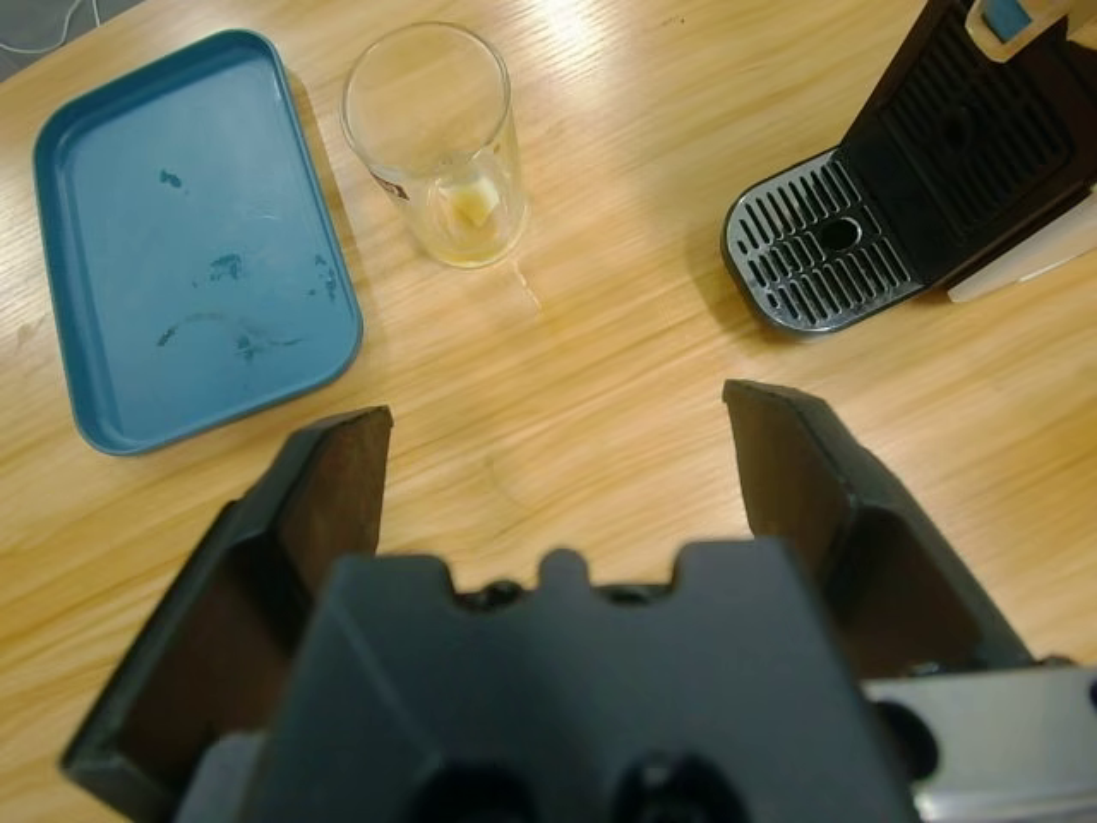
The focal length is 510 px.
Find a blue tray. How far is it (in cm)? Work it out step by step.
Pixel: (199, 283)
Opposite edges: (50, 283), (320, 198)
Span in the image = √((320 − 50)² + (283 − 198)²) = 283 px
Actual span ≈ 16.6 cm
Depth = focal length × actual span / span in the image = 510 × 16.6 / 283 = 29.9 cm
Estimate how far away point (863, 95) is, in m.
0.278
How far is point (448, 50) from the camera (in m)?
0.220
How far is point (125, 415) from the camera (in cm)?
28.4
